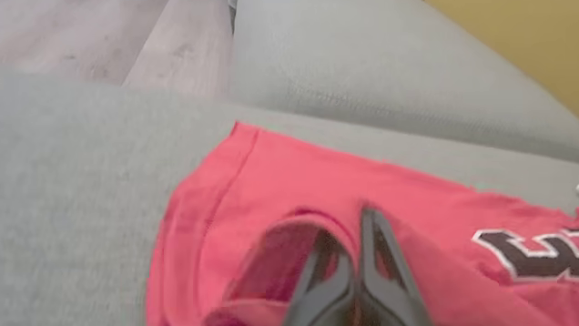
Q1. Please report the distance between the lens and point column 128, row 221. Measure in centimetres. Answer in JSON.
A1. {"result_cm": 21.1}

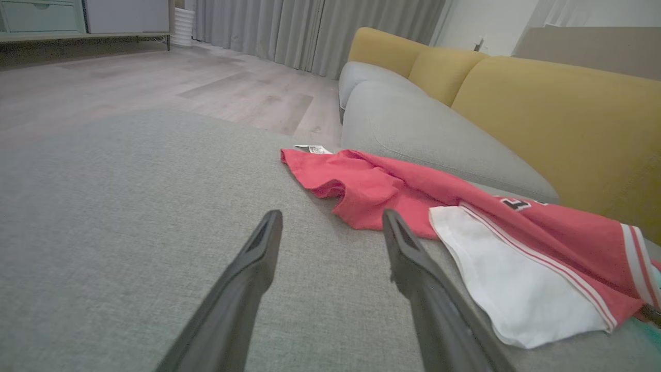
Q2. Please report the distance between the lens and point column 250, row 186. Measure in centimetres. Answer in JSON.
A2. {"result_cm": 24.6}

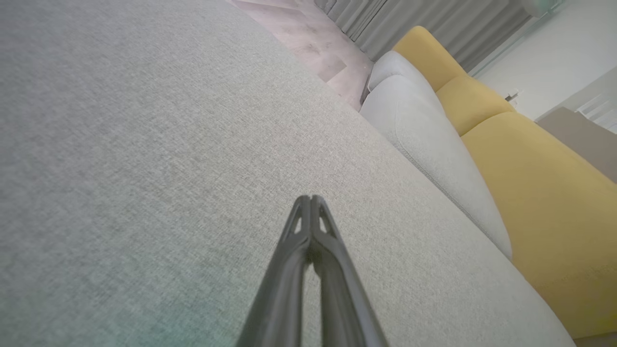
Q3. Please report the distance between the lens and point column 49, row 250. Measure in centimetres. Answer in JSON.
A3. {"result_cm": 8.6}

